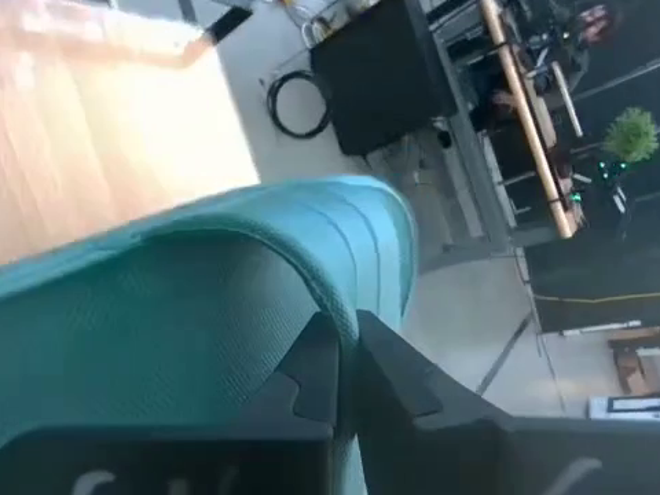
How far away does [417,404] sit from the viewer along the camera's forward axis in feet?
0.210

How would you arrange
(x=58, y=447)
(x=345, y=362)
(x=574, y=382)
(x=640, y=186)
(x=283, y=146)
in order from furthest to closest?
1. (x=574, y=382)
2. (x=640, y=186)
3. (x=283, y=146)
4. (x=345, y=362)
5. (x=58, y=447)

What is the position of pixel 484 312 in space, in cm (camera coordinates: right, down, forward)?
(112.0, 47.7, 331.6)

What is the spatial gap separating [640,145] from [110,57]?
222.3 centimetres

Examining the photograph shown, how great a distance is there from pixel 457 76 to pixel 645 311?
2.780 m

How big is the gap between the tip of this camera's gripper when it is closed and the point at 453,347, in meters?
2.840

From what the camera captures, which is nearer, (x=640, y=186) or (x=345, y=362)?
(x=345, y=362)

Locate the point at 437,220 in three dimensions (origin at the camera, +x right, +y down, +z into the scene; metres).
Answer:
(0.660, -0.164, 2.800)

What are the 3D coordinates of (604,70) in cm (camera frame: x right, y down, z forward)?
(201.4, -130.1, 339.8)

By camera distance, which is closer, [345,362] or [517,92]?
[345,362]

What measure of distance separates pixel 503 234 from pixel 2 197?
233.7 centimetres

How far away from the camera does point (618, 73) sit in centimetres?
337.4

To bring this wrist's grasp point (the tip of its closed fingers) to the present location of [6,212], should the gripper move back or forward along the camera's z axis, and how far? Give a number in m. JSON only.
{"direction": "forward", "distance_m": 0.163}

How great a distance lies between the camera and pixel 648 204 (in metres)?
3.581

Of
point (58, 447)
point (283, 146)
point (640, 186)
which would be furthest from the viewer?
point (640, 186)

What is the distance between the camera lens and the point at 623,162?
220.3 cm

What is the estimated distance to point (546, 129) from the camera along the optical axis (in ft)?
7.559

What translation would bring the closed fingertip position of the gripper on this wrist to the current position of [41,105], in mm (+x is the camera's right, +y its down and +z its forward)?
(-212, -122, 198)

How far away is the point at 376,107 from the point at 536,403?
282.8cm

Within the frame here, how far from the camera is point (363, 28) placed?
82.87 inches

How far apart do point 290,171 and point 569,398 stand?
3.902 metres

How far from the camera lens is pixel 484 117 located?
238.2 cm

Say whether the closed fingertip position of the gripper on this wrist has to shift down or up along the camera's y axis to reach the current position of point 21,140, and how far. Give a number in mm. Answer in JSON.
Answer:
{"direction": "up", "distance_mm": 92}

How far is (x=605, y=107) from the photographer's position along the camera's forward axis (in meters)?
3.477

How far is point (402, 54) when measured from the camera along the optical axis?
2079 mm

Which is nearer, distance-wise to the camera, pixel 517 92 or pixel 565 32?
pixel 517 92

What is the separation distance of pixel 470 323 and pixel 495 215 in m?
1.004
